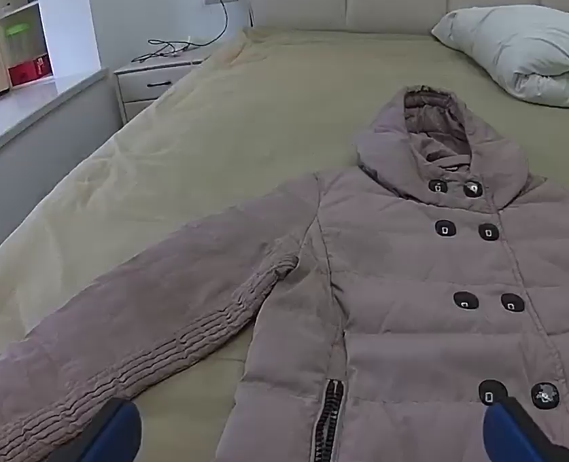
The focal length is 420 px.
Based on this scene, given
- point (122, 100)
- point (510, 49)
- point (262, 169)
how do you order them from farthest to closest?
point (122, 100), point (510, 49), point (262, 169)

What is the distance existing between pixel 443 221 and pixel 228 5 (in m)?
1.77

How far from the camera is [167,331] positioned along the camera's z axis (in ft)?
1.17

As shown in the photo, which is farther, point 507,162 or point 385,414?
point 507,162

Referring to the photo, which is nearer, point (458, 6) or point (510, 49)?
point (510, 49)

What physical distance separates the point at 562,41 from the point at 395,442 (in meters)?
1.10

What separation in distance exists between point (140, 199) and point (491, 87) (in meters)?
0.98

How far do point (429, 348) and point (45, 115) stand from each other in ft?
5.22

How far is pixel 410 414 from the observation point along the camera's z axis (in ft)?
0.88

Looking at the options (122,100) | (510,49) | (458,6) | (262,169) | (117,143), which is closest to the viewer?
(262,169)

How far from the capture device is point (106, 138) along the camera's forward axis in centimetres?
175.2

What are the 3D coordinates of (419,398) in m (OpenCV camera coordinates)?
(0.101, 0.124, 0.282)

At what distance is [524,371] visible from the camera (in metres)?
0.29

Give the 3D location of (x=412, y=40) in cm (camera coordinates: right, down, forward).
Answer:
(50.1, -78.7, 151.2)

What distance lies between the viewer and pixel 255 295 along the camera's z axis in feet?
1.21

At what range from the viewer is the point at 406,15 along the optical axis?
1568 mm

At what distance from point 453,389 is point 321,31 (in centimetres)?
169.6

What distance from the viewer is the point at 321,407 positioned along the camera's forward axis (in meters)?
0.28

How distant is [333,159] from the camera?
648 millimetres

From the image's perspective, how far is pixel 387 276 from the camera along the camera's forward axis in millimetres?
388

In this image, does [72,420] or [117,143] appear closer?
[72,420]

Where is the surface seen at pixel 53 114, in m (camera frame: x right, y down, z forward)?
(-0.911, -0.479, 1.420)

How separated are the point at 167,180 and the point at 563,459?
617 mm
